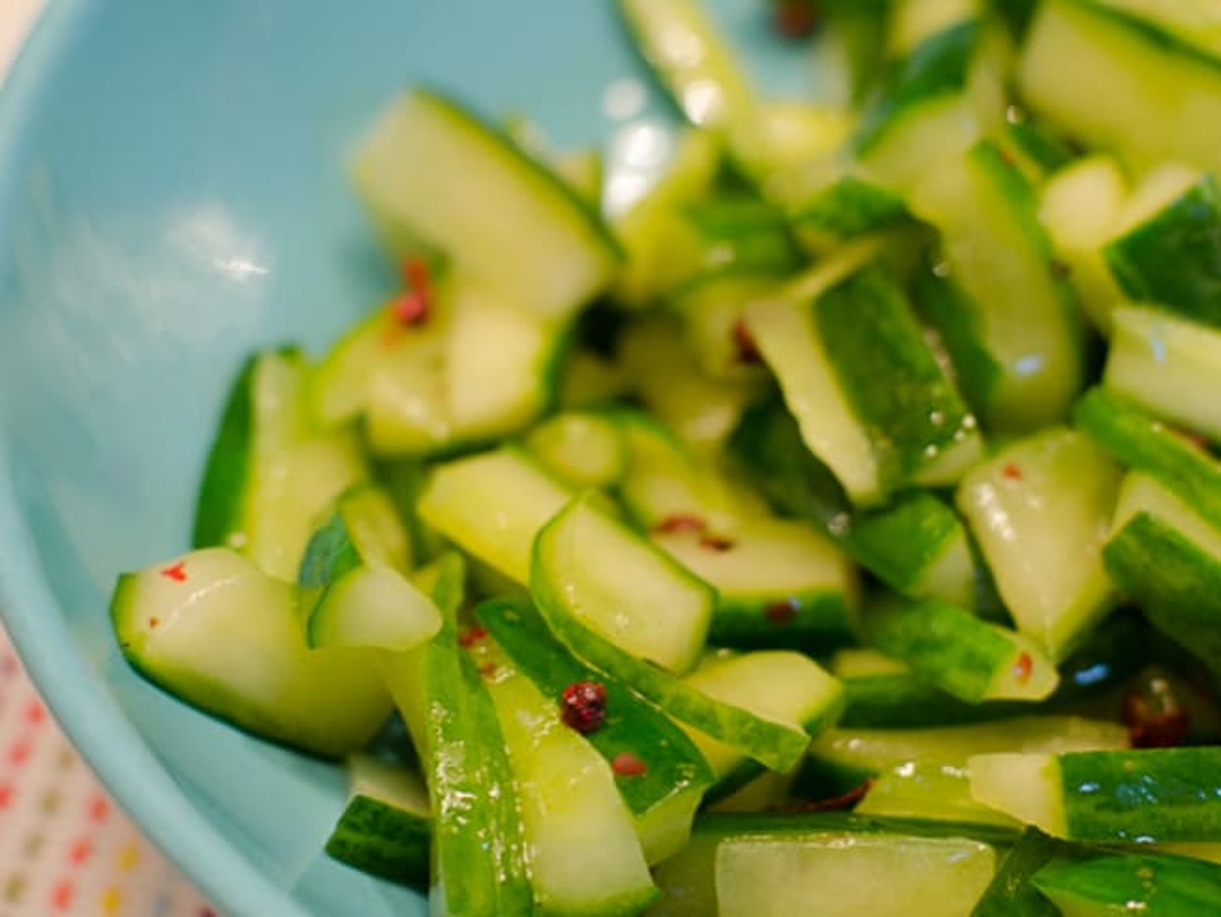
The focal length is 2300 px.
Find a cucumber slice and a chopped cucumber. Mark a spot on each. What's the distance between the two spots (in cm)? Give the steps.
Cucumber slice: at (466, 784), depth ≈ 26.7 cm
Chopped cucumber: at (245, 652), depth ≈ 28.5 cm
Offset across the image ≈ 3.2 cm
Depth offset = 28.5 − 26.7 = 1.8 cm
Distance = √(offset across the image² + depth offset²) = √(3.2² + 1.8²) = 3.7 cm
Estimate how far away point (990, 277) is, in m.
0.33
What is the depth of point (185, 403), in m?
0.33
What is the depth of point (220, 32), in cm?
35.2
